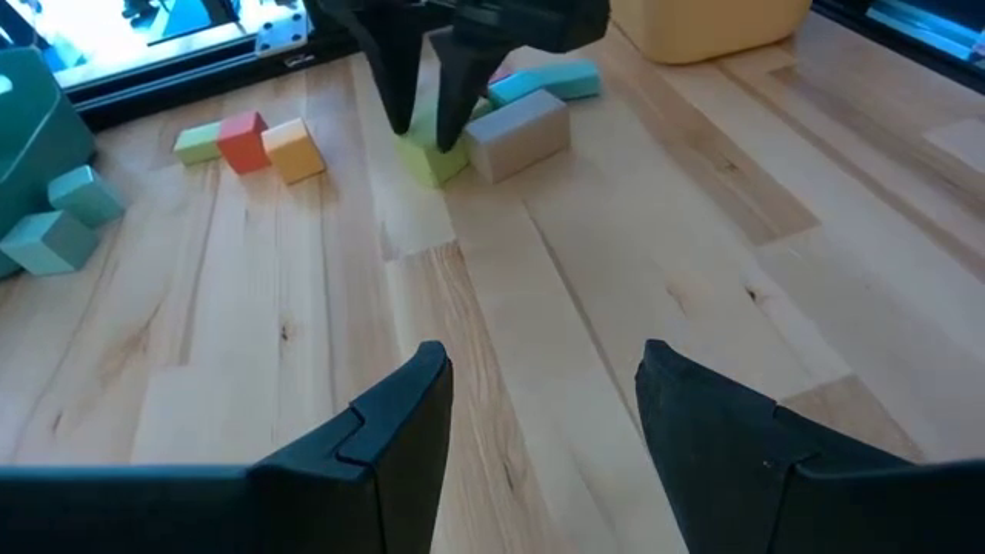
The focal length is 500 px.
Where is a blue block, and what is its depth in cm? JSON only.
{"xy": [570, 79], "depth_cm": 35.1}
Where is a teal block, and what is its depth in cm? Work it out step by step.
Location: (50, 243)
Edge pixels: (30, 270), (69, 215)
Apparent size = √((69 - 30)² + (270 - 215)²) = 67 px
Real size ≈ 4.3 cm
Depth = focal length × real size / apparent size = 500 × 4.3 / 67 = 32.1 cm
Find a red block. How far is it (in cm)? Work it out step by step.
Location: (240, 143)
Edge pixels: (236, 116), (252, 170)
Apparent size = √((252 - 236)² + (170 - 116)²) = 56 px
Real size ≈ 3.9 cm
Depth = focal length × real size / apparent size = 500 × 3.9 / 56 = 34.8 cm
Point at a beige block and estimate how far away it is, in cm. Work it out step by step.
Location: (520, 133)
Edge pixels: (471, 158), (566, 111)
Apparent size = √((566 - 471)² + (158 - 111)²) = 106 px
Real size ≈ 6.6 cm
Depth = focal length × real size / apparent size = 500 × 6.6 / 106 = 31.1 cm
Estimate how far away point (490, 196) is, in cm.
30.7
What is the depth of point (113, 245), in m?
0.342
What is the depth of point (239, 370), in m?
0.252
